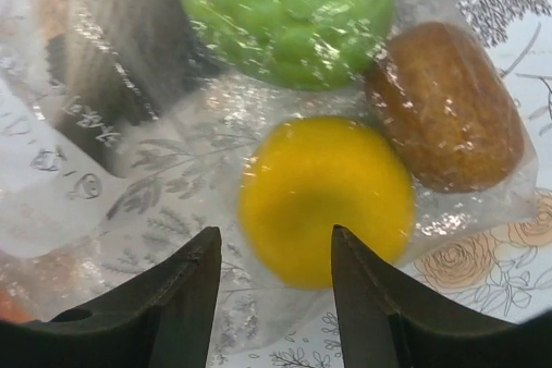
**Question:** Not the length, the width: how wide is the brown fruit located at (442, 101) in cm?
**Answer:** Around 4.3 cm.

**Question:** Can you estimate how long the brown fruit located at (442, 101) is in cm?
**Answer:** Around 6.3 cm.

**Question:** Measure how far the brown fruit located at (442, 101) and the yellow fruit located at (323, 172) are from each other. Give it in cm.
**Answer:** Around 4.8 cm.

